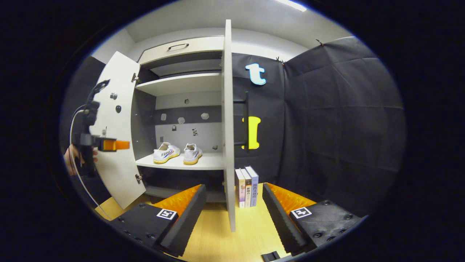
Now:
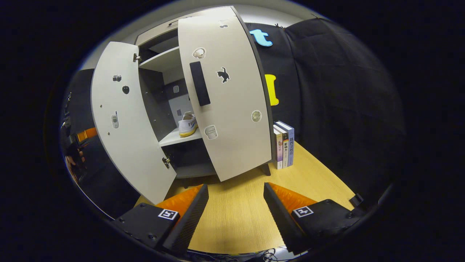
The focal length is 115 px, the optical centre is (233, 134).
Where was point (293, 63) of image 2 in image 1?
[283, 105]
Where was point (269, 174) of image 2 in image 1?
[227, 212]
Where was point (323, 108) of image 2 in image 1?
[303, 154]
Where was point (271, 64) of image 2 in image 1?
[258, 105]
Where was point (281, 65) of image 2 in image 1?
[269, 107]
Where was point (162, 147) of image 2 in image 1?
[137, 166]
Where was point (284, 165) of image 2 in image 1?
[247, 205]
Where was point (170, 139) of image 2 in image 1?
[145, 162]
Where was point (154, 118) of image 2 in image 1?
[137, 139]
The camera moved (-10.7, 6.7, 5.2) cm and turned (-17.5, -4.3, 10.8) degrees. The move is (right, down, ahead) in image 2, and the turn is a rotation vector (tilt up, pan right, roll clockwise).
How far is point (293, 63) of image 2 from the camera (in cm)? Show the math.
Match in image 1: (283, 105)
Lens distortion: too large to triangulate
Depth ≈ 76.0 cm
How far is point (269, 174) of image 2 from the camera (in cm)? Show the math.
Match in image 1: (227, 212)
Lens distortion: too large to triangulate
Depth ≈ 57.4 cm
